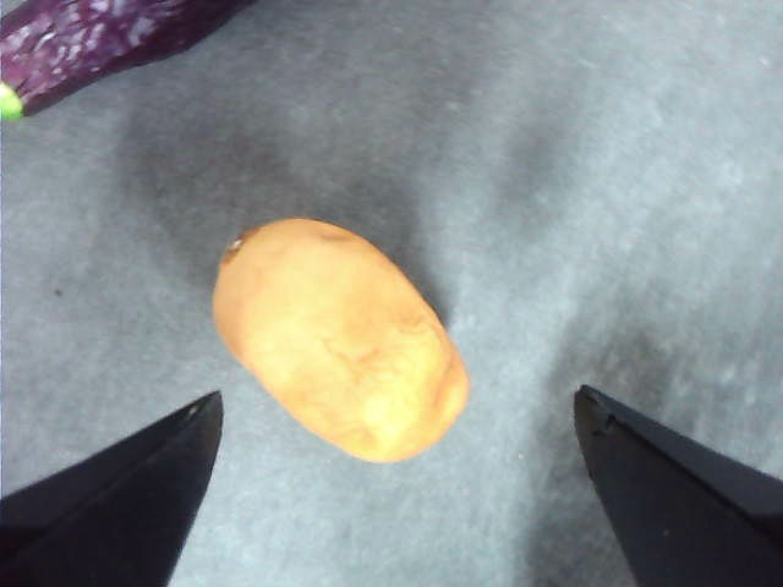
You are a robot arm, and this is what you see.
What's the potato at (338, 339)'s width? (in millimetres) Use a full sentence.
A gripper closing on the potato at (338, 339) needs an opening of about 55 millimetres.
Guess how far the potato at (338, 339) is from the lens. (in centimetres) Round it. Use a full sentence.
The potato at (338, 339) lies at roughly 16 centimetres from the camera.
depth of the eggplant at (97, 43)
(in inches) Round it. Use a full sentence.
Seen from the camera, the eggplant at (97, 43) lies at a depth of 6 inches.
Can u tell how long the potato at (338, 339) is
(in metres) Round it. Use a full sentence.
Judging from the image, the potato at (338, 339) is about 0.09 metres long.
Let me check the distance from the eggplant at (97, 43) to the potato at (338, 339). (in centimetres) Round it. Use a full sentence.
The distance separating the eggplant at (97, 43) and the potato at (338, 339) is roughly 10 centimetres.
